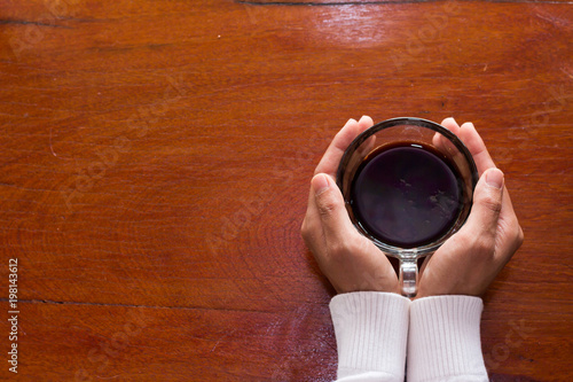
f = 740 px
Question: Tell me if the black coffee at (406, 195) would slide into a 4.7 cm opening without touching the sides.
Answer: no

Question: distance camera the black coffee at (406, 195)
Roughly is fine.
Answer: roughly 52 cm

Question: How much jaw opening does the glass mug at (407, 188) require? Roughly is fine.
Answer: roughly 9 cm

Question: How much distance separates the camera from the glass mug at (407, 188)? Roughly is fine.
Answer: roughly 52 cm

